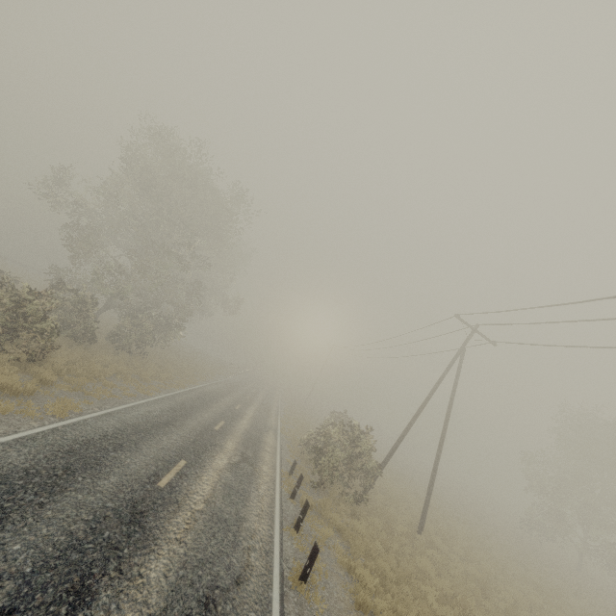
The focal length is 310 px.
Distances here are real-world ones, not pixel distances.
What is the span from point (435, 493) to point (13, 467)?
3364 cm

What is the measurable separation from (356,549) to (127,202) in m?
25.2

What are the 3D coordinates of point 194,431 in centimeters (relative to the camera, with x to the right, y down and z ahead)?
(-508, 556, 1384)

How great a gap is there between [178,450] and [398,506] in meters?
15.0

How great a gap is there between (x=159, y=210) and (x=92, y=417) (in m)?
18.0

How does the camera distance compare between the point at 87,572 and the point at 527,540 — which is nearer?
the point at 87,572

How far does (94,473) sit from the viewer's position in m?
7.58

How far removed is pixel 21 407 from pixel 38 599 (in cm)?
714

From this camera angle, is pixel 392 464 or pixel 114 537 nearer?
pixel 114 537

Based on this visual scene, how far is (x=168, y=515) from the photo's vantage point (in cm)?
739

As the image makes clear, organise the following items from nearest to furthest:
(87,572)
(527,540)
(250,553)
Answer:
(87,572) → (250,553) → (527,540)

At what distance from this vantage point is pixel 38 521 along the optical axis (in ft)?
18.0

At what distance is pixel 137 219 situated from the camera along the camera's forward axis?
2506cm

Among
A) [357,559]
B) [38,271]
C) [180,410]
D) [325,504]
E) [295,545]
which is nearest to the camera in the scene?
[295,545]

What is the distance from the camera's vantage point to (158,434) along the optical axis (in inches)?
458

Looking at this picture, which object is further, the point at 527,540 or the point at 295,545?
the point at 527,540

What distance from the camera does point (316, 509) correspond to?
41.7 ft

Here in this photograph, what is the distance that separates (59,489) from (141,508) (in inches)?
68.8

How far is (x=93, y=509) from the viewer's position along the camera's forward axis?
252 inches

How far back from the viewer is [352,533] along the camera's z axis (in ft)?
38.4
